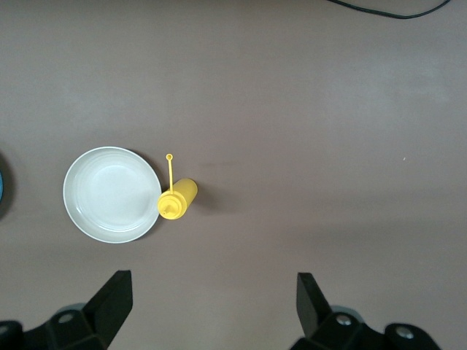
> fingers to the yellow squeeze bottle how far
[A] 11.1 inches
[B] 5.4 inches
[A]
